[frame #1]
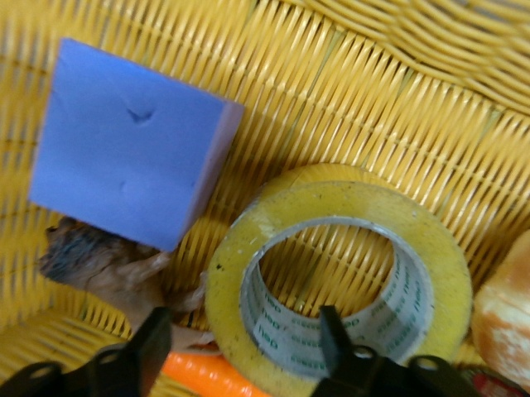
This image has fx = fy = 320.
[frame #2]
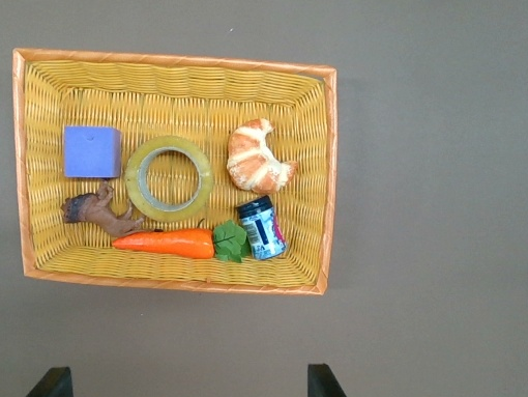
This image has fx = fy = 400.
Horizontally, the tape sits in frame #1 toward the right.
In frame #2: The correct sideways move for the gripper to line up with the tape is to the left.
